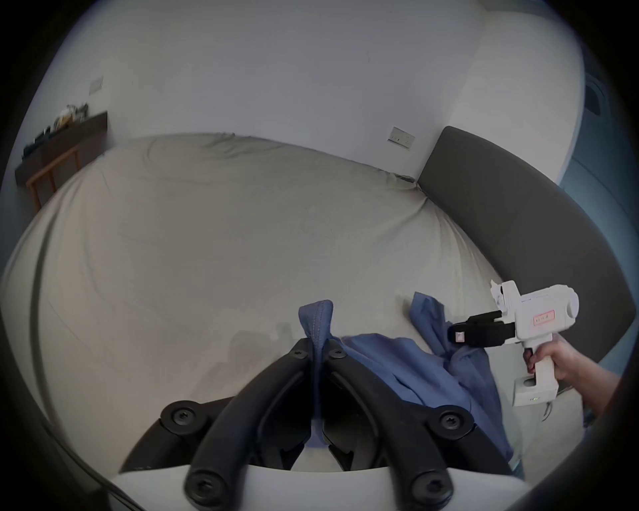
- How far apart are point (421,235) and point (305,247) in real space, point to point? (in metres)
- Around 0.426 m, point to point.
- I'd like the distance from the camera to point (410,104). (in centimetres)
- The depth is 81.5 cm.
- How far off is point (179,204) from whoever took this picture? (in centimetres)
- 35.1 cm, roughly.
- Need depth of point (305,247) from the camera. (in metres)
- I'd say 0.369 m.
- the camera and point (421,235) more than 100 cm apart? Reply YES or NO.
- NO
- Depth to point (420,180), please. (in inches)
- Maybe 45.1 in.
